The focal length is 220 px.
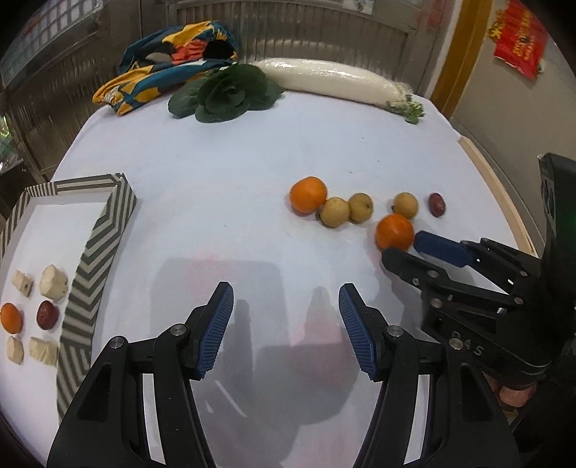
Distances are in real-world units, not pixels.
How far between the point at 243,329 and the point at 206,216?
0.317 ft

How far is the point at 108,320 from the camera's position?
0.385 feet

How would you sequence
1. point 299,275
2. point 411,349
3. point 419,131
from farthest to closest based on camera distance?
1. point 419,131
2. point 299,275
3. point 411,349

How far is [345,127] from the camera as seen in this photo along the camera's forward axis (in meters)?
0.282

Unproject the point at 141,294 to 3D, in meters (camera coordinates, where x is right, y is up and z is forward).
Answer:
(-0.105, -0.043, 0.134)

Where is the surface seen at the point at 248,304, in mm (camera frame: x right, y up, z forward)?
(-24, -46, 141)

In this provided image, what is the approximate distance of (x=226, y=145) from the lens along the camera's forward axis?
0.232 meters

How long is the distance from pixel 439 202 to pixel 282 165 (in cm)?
17.5

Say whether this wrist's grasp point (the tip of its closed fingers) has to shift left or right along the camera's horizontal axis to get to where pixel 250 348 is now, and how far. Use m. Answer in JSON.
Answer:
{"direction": "left", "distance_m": 0.021}

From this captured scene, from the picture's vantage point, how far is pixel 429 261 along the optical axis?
172 mm

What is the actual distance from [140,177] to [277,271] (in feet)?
0.591

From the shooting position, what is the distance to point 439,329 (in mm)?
83

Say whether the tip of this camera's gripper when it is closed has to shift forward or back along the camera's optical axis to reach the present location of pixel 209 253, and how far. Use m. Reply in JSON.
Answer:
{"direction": "forward", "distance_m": 0.028}

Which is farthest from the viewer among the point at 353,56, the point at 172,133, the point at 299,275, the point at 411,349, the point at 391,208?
the point at 353,56

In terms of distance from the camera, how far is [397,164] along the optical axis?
0.248 meters

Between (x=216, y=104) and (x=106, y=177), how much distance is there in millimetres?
187

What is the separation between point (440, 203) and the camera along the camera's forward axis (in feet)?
0.645

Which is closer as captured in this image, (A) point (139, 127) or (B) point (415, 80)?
(A) point (139, 127)

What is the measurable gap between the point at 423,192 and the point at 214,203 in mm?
231

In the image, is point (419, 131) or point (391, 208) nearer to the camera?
point (391, 208)

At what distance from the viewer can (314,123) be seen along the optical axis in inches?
10.92

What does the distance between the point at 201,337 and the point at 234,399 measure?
0.069 metres

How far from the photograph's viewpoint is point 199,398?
10.2 centimetres

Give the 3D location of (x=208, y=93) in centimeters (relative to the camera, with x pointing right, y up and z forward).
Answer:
(-10.3, 19.0, 24.0)

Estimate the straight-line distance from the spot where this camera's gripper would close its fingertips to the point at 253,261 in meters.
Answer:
0.039

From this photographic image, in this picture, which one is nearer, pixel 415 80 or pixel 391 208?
pixel 391 208

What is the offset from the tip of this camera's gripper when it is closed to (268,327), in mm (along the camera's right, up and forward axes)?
(-10, -24, 3)
